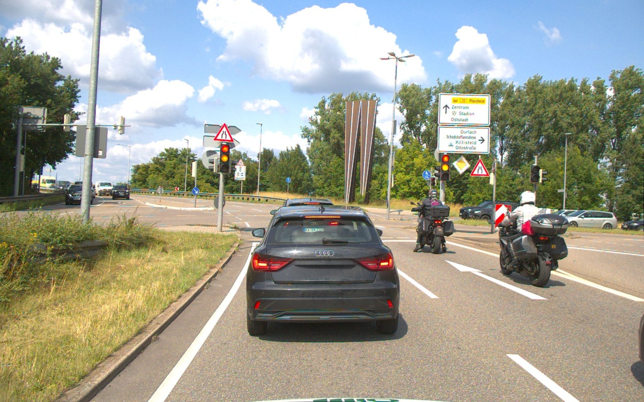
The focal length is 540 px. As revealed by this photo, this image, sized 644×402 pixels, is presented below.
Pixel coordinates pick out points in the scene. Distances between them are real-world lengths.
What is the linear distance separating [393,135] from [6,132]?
31.2 metres

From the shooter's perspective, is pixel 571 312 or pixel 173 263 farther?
pixel 173 263

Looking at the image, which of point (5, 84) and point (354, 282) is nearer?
point (354, 282)

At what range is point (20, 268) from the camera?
22.7 ft

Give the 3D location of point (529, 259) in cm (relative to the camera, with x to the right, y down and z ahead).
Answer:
(371, 108, 994)

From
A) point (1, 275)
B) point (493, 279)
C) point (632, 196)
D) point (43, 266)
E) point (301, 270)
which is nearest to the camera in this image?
point (301, 270)

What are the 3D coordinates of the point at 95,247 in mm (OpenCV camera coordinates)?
(-4542, 918, 10594)

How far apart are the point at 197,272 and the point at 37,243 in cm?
269

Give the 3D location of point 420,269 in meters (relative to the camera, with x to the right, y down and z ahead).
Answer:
(1.98, 1.46, 11.52)

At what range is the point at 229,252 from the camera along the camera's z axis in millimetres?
14369

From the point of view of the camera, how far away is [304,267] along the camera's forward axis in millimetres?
5485

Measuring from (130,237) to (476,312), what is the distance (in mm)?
8052

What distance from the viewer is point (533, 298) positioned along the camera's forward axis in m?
8.49

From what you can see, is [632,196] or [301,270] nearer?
[301,270]

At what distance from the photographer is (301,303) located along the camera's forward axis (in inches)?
223

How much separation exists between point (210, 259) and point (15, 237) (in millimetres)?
5470

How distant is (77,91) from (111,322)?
54535 millimetres

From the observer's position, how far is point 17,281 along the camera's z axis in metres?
6.56

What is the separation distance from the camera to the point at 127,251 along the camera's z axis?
37.2 ft

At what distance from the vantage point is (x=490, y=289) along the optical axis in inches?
369

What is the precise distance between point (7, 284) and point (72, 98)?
175 feet

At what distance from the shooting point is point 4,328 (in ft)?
17.5

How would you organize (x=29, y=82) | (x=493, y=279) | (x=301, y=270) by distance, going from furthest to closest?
(x=29, y=82), (x=493, y=279), (x=301, y=270)
